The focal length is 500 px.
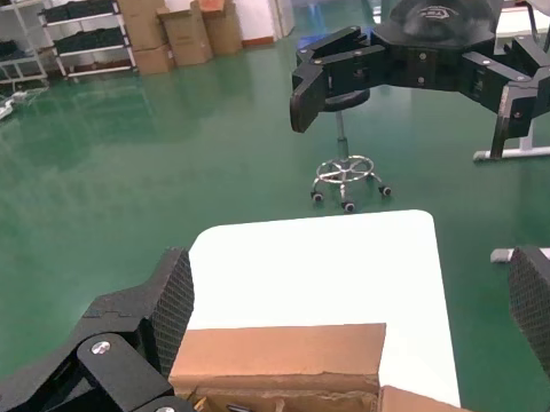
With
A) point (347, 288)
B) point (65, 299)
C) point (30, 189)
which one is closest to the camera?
point (347, 288)

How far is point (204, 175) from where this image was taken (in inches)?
116.73

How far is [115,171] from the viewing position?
10.241 feet

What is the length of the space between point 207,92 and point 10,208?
1775mm

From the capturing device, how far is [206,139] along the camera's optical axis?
3378 millimetres

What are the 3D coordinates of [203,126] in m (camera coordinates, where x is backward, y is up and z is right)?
(-3.542, 0.547, -0.485)

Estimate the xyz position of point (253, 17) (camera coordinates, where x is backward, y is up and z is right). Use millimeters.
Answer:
(-4350, 1597, -168)

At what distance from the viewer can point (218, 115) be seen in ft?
12.04

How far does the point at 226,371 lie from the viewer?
1.525ft

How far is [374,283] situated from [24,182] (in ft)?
9.05

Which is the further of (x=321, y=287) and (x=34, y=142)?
(x=34, y=142)

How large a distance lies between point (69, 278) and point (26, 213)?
0.72 meters

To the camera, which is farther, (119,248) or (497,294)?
(119,248)

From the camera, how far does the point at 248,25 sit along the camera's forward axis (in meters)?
4.39

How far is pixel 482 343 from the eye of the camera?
154.8 cm

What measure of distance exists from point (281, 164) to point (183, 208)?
64.4 centimetres

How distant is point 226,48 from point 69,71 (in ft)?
4.58

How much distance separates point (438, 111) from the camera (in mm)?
3074

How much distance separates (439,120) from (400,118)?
0.779ft

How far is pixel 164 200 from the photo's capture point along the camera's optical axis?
108.98 inches

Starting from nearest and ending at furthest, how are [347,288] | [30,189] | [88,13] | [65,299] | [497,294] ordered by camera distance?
[347,288]
[497,294]
[65,299]
[30,189]
[88,13]

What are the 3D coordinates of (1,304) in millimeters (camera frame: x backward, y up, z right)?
(-2216, -430, -1168)

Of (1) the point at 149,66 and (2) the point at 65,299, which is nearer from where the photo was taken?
(2) the point at 65,299
